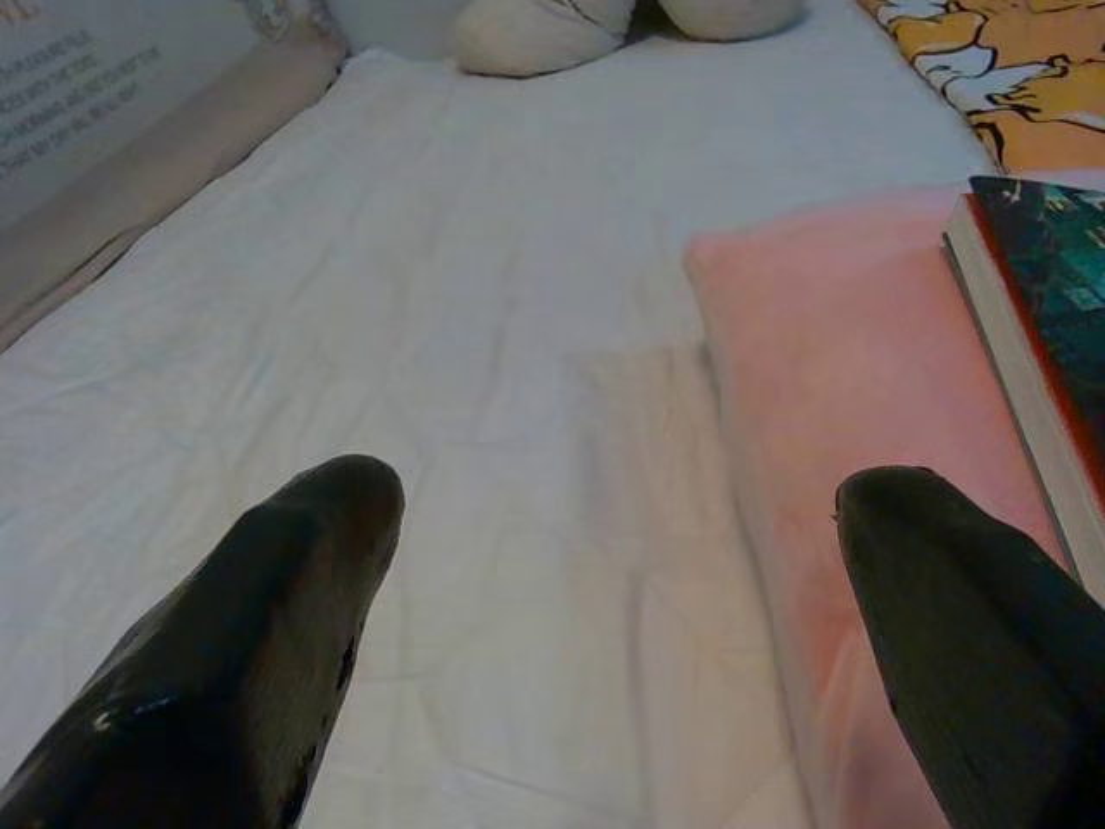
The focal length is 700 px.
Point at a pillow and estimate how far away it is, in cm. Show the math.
Location: (511, 38)
Opposite edges: (454, 38), (622, 38)
Size in the image = 622 - 454 = 168 px
Actual size ≈ 23.3 cm
Depth = focal length · actual size / size in the image = 700 · 23.3 / 168 = 97.1 cm
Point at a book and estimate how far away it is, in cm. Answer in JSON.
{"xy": [1022, 240], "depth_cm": 21.2}
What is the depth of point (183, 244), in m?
0.713
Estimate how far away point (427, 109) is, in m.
0.904
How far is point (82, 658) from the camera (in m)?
0.334
